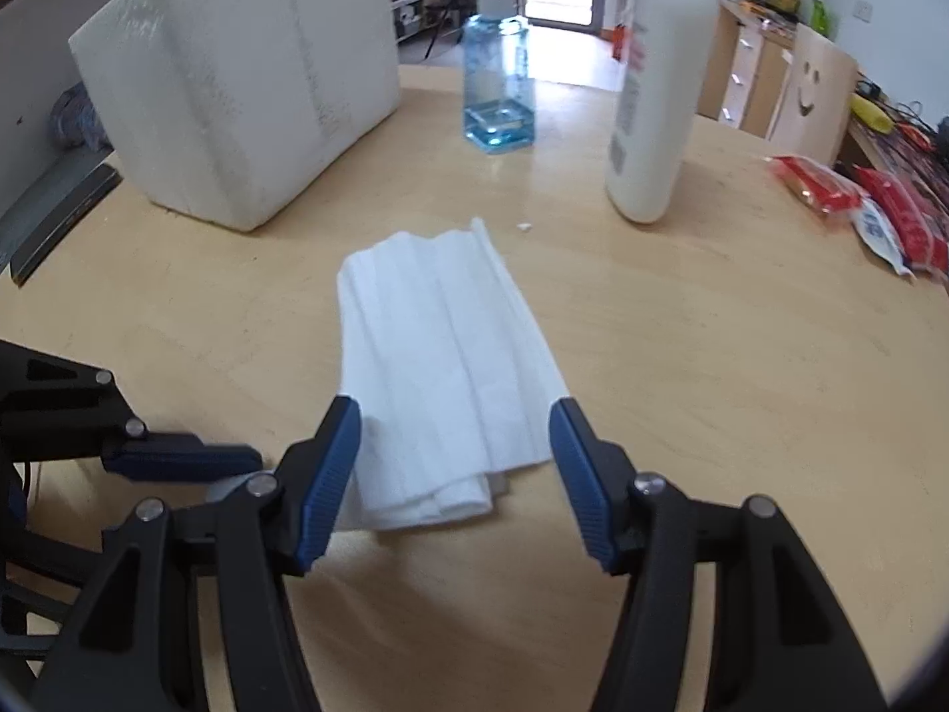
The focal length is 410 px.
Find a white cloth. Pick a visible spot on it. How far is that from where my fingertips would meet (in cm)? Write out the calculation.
Where the fingertips would meet: pixel (457, 413), depth ~ 12.9 cm
White cloth: pixel (451, 370), depth ~ 13.8 cm
Ahead = object depth - fingertip depth = 13.8 - 12.9 = 0.9 cm
Right of the fingertips ~ -0.2 cm
Down from the fingertips ~ -1.3 cm
Distance = sqrt(ahead**2 + right**2 + down**2) = sqrt(0.9**2 + (-0.2)**2 + (-1.3)**2) = 1.6 cm
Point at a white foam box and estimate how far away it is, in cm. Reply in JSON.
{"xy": [233, 72], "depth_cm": 15.3}
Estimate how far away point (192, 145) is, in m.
0.168
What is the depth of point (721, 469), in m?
0.119
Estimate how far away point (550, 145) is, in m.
0.253
